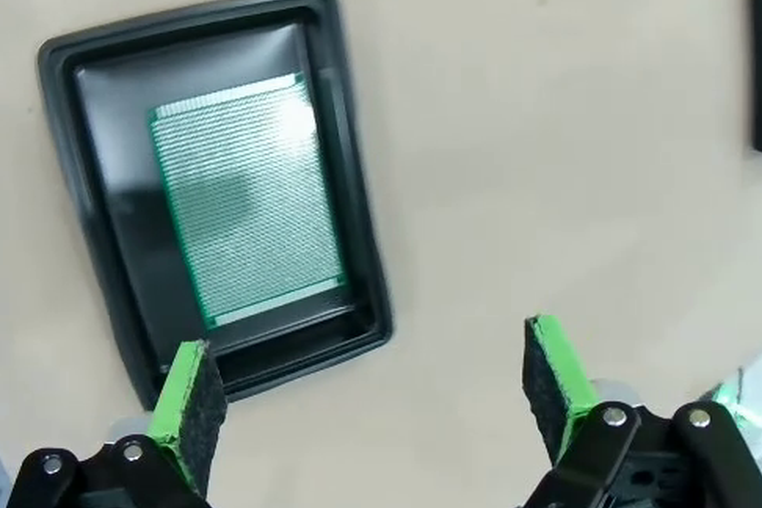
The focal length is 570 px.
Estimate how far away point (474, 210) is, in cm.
34.1
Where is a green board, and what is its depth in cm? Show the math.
Pixel: (237, 149)
Edge pixels: (174, 220), (325, 181)
Apparent span = √((325 − 174)² + (220 − 181)²) = 156 px
Physical span ≈ 8.0 cm
Depth = focal length × physical span ÷ apparent span = 570 × 8.0 ÷ 156 = 29.2 cm
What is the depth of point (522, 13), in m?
0.333
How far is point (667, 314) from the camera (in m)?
0.451
